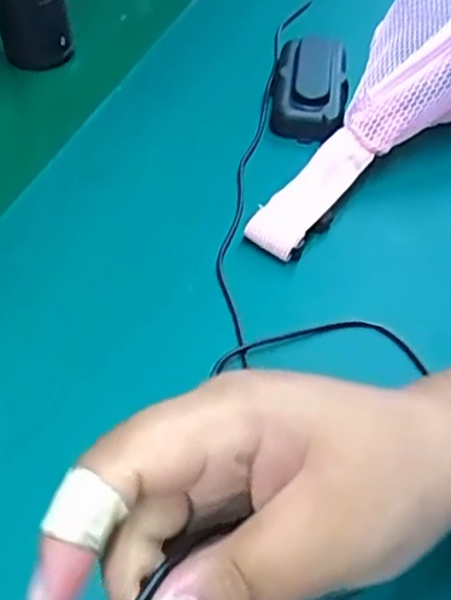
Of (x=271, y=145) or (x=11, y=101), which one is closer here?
(x=271, y=145)

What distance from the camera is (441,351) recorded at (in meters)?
0.54

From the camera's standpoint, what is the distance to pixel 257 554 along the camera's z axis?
0.20 m

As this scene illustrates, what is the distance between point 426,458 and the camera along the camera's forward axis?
22.2 centimetres

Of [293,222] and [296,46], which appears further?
[296,46]

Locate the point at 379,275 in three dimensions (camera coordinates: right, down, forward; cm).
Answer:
(10.1, -1.7, 50.0)

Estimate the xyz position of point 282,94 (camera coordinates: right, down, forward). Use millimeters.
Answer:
(40, -142, 515)

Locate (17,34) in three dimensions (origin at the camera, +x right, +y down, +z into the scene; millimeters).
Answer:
(-158, -202, 557)

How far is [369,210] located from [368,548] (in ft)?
1.01

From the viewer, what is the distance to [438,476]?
220mm

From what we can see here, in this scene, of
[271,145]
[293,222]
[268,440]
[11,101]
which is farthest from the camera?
[11,101]

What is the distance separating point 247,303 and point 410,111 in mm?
161

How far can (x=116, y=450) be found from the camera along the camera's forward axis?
0.19m

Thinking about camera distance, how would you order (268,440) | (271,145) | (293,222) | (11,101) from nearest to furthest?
(268,440)
(293,222)
(271,145)
(11,101)

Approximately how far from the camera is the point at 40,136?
3.432ft

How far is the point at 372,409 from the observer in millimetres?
226

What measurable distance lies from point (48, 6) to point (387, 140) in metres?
0.27

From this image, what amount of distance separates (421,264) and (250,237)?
15.0 centimetres

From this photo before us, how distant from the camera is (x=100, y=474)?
0.19 m

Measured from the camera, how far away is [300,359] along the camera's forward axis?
1.340 feet

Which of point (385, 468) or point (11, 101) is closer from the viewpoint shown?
point (385, 468)

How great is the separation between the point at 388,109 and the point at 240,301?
15.5 cm
